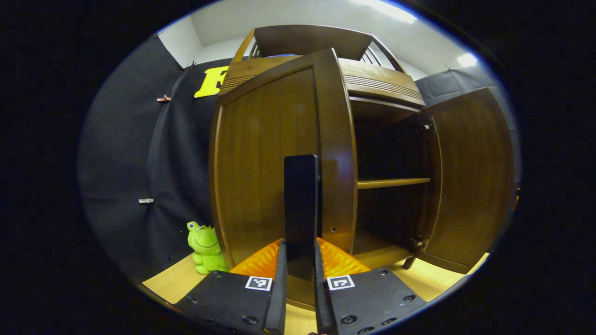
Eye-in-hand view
In the actual world, point (x=391, y=97) is how far from the green frog toy @ (x=205, y=247)? Reply in plain English. Answer: roughly 74.7 cm
In the actual world, point (x=402, y=206) is how far from point (x=236, y=141)? Reply in plain English. Answer: roughly 55.8 cm
In the actual world, point (x=376, y=118) is how far from point (x=270, y=209)? Reply in plain English. Answer: roughly 51.3 cm
In the actual world, point (x=209, y=103) is how far from point (x=203, y=129)? Reply in plain English. Answer: roughly 19.6 cm
distance camera point (x=209, y=103)
Reply in plain English. Answer: It's roughly 71.0 cm from the lens.
I need to know: is point (x=391, y=97) nearer the camera than point (x=203, y=129) is? True or false? Answer: true
What's the range from the camera to point (x=402, y=206)? Reply in plain English. Answer: That's 41.9 cm.
